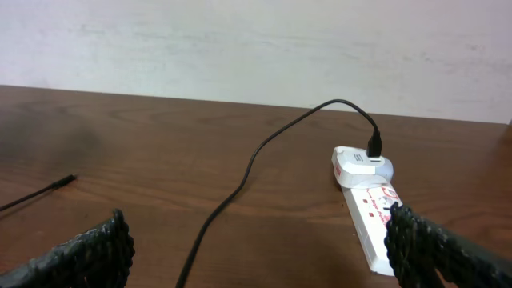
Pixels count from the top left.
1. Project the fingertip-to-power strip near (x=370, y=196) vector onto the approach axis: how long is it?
193 millimetres
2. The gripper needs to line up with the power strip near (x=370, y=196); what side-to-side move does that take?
right: 143 millimetres
